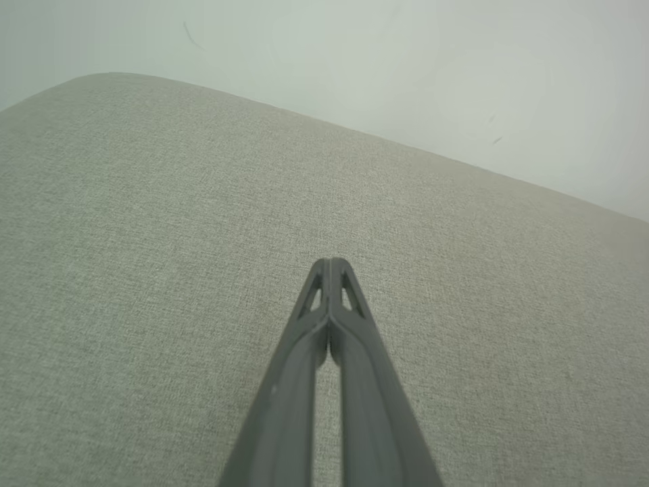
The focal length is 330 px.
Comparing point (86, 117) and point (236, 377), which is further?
point (86, 117)

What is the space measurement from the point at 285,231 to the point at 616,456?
0.808 feet

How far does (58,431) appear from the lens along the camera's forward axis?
13.5 cm

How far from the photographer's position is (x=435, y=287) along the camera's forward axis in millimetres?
232

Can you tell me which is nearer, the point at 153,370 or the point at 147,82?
the point at 153,370

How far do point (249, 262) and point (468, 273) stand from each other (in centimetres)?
16.3

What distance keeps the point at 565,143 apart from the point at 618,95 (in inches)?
4.20

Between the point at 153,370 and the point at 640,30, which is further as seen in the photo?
the point at 640,30

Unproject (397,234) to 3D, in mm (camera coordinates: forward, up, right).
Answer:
(262, 7, 58)

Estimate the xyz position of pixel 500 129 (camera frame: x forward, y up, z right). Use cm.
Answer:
(58.9, 20.7, 32.0)

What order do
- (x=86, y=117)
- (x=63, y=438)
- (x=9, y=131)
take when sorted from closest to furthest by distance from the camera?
(x=63, y=438) < (x=9, y=131) < (x=86, y=117)

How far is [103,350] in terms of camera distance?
158 mm

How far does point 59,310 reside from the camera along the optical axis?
0.164m

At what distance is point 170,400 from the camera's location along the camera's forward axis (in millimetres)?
153

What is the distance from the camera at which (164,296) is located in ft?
0.595

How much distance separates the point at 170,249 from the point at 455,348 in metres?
0.186

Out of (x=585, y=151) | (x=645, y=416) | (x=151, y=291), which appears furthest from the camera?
(x=585, y=151)

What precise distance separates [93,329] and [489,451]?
0.213 metres

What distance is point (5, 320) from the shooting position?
154 mm

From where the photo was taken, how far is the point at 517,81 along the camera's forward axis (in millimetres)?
534

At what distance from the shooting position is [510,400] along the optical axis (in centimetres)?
19.2

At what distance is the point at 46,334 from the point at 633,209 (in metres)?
0.966

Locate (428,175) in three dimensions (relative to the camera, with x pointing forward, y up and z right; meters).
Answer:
(0.360, 0.075, 0.114)
